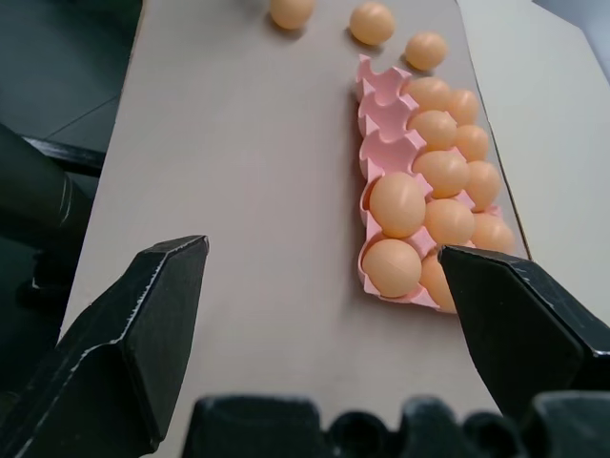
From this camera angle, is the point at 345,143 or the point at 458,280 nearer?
the point at 458,280

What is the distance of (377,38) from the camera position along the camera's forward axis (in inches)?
14.72

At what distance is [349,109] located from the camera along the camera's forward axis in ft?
1.089

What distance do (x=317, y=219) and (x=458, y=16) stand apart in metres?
0.422

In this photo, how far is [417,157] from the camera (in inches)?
11.96

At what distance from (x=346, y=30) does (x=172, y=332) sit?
387 mm

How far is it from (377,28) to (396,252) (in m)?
0.246

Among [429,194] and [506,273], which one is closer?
[506,273]

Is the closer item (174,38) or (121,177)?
(121,177)

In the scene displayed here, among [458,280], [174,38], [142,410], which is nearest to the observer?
[142,410]

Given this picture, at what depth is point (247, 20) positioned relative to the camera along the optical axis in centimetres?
32.7

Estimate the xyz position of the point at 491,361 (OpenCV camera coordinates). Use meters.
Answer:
(0.041, 0.029, 0.080)

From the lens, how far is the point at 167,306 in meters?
0.071

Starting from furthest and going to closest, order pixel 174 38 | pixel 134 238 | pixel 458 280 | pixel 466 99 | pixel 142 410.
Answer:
pixel 466 99
pixel 174 38
pixel 134 238
pixel 458 280
pixel 142 410

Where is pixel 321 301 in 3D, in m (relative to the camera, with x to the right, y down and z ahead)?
(0.013, 0.047, 0.238)

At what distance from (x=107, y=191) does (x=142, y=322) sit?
178 millimetres

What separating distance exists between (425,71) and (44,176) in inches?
15.82

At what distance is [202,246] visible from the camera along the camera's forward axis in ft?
0.319

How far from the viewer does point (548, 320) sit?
6.3 centimetres

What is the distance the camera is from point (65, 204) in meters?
0.377

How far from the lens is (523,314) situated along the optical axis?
2.70 inches

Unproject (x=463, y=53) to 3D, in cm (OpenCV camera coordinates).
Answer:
(20.0, -21.4, 46.3)

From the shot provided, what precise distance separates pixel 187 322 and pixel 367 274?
0.167m
